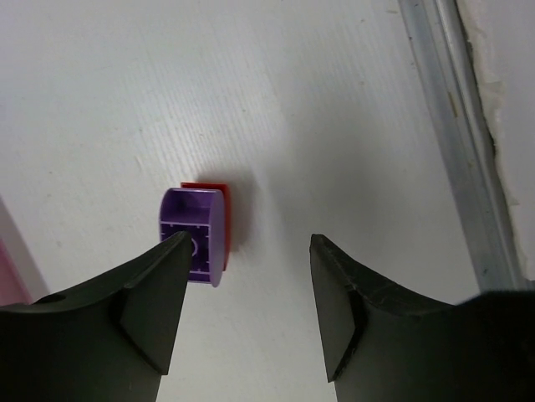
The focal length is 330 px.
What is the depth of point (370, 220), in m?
0.242
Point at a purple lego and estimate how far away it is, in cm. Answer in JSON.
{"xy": [194, 211], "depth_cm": 19.9}
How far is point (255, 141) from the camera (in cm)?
23.8
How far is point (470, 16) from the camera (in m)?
0.204
